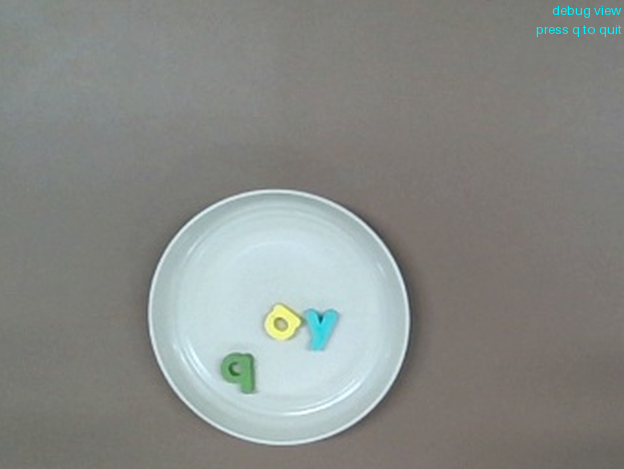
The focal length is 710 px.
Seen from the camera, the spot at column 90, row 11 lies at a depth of 562 mm.
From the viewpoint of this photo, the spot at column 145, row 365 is 581 mm away.
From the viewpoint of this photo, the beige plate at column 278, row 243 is 554 mm away.
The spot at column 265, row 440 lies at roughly 554 mm from the camera.
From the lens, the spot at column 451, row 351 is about 548 mm away.
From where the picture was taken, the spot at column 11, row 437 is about 601 mm away.
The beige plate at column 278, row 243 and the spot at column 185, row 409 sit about 159 mm from each other.
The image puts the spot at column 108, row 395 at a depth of 587 mm.
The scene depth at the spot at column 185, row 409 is 580 mm.
